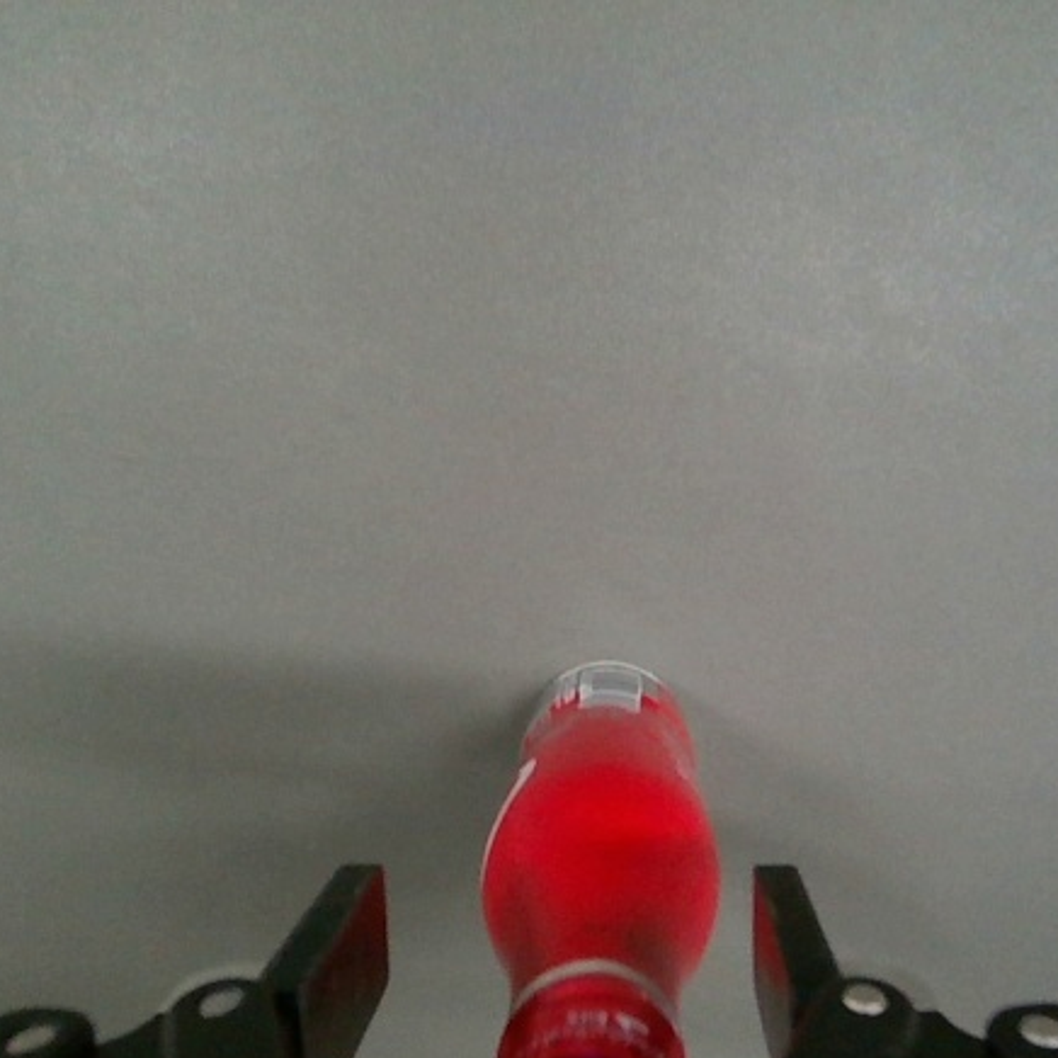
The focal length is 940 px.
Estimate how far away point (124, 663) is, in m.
0.302
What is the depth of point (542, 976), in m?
0.149
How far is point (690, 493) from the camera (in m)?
0.298
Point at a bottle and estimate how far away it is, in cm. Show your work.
Position in the image: (600, 850)
Edge pixels: (486, 913), (714, 913)
Size in the image = 714 - 486 = 228 px
Real size ≈ 4.5 cm
Depth = focal length × real size / size in the image = 940 × 4.5 / 228 = 18.6 cm
